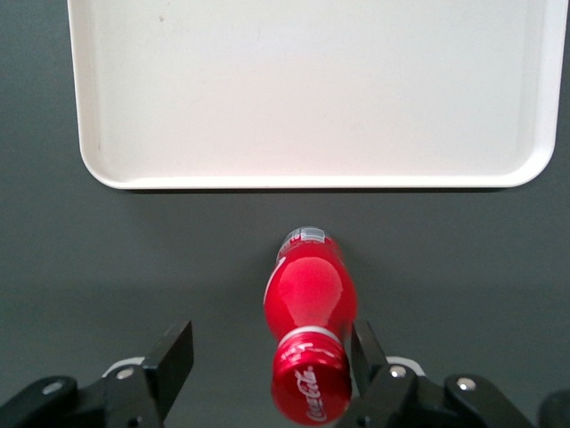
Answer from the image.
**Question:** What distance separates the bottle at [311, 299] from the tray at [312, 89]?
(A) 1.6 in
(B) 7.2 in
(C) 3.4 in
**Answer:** (B)

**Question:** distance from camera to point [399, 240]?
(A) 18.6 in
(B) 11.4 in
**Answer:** (B)

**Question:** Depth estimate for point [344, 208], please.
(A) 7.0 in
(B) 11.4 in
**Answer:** (B)

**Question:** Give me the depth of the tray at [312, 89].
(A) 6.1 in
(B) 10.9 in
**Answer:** (B)

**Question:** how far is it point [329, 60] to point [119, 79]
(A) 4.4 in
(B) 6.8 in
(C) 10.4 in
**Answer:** (B)

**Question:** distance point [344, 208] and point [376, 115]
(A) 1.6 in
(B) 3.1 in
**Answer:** (B)

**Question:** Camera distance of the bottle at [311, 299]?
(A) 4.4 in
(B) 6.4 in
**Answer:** (B)

